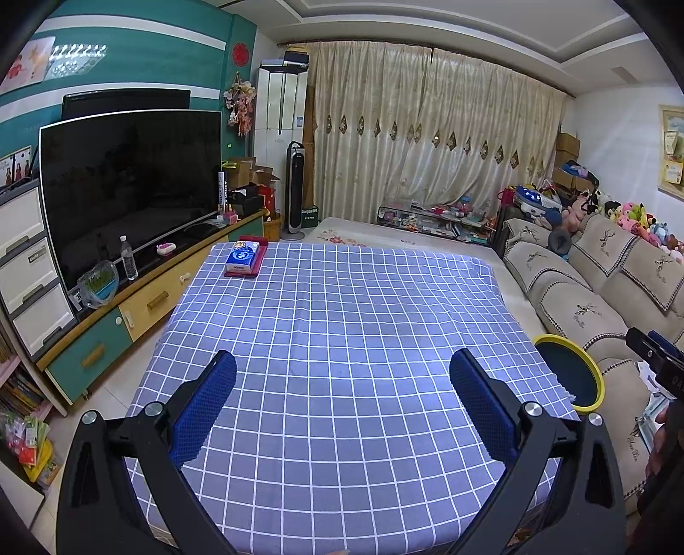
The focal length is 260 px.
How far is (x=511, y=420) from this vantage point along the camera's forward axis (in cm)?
5.9

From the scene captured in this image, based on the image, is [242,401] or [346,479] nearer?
[346,479]

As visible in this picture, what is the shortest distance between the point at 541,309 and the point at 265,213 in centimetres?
231.9

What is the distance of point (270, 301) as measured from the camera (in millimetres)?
433

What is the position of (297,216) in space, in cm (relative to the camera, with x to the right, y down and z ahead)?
(-42.1, -65.7, 257.0)

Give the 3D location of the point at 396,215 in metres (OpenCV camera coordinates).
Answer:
(0.605, -0.707, 2.706)

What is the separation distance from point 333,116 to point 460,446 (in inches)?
120.60

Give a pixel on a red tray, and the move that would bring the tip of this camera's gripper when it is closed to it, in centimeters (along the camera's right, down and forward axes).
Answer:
[260, 256], offset (-16.7, -8.9, 41.1)

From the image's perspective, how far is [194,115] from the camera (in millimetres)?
1348

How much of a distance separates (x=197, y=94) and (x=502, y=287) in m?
2.816

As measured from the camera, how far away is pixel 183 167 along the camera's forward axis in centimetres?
145.4

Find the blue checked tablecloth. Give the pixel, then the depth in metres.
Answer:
[351, 308], 0.438 metres

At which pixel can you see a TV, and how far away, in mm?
(128, 188), 1075 mm

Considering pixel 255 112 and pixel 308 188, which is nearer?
pixel 255 112

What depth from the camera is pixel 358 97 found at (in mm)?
2362

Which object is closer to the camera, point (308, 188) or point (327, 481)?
point (327, 481)

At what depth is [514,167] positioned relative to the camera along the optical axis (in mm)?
2279

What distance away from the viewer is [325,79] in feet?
7.582

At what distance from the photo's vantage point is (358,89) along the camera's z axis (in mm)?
2311

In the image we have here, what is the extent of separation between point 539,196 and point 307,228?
2384 mm
